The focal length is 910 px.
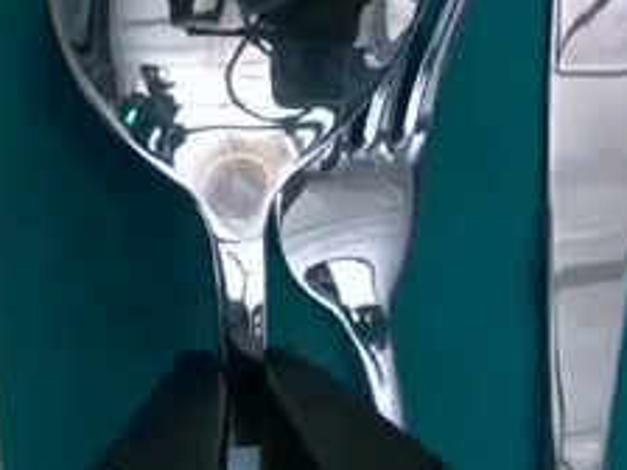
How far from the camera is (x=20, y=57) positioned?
0.104 m

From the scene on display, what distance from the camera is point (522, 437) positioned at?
16.0 cm

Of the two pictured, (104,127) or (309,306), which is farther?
(309,306)

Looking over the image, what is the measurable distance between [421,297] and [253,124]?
5.4 cm

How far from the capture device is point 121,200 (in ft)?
0.372

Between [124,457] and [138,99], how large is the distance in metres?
0.041

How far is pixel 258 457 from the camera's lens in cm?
8.5

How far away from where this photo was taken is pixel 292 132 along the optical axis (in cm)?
10.2

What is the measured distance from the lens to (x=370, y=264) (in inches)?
5.31

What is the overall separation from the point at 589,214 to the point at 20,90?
0.095 meters

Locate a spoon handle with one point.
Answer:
(239, 457)

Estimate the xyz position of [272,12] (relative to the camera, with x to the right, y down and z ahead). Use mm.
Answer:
(-5, -23, 96)

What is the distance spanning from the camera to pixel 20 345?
111 millimetres

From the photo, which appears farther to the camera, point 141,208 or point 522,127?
point 522,127

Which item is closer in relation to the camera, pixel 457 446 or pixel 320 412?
pixel 320 412

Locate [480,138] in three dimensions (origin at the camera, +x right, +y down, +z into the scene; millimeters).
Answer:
(24, -15, 145)

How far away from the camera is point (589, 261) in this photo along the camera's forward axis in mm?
160

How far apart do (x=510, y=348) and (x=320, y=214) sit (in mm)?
45
